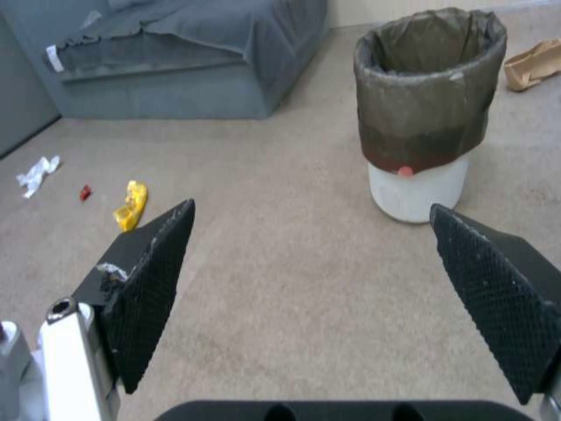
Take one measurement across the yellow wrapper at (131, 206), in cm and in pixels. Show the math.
Real span ≈ 14.9 cm
Opposite edges: (120, 229), (143, 182)
Apparent span = √((143 − 120)² + (229 − 182)²) = 52 px
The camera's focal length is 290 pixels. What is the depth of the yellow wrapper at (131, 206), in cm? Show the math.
Distance from the camera = focal length × real span ÷ apparent span = 290 × 14.9 ÷ 52 = 83.1 cm
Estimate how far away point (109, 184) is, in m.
1.059
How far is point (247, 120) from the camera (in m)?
1.113
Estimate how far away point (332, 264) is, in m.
0.597
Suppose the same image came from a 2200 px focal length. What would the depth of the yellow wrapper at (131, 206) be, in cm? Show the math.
Distance from the camera = focal length × real span ÷ apparent span = 2200 × 14.9 ÷ 52 = 630.4 cm
